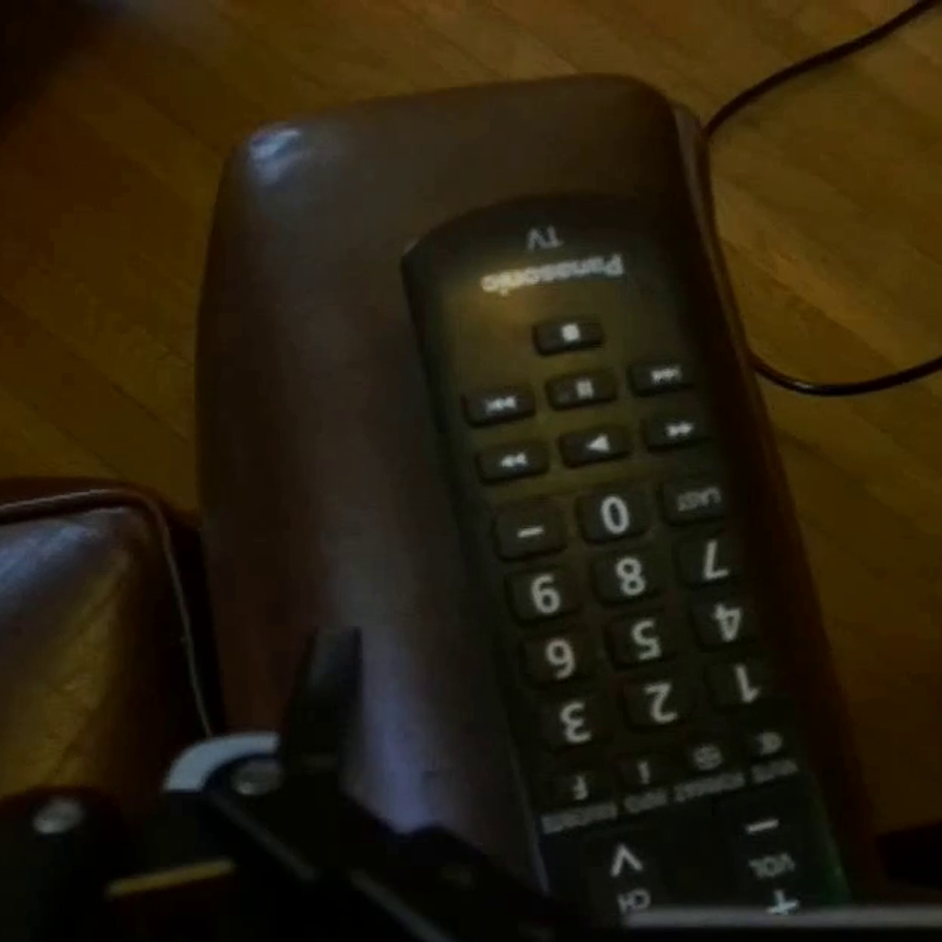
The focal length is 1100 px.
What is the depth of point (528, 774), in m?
0.185
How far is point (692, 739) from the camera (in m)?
0.183
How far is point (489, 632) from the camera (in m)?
0.194
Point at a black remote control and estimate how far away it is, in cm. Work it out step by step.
Position in the image: (652, 720)
Opposite edges: (479, 593), (744, 538)
Apparent size = sqrt((744 - 479)^2 + (593 - 538)^2) = 271 px
Actual size ≈ 4.7 cm
Distance = focal length * actual size / apparent size = 1100 * 4.7 / 271 = 19.1 cm
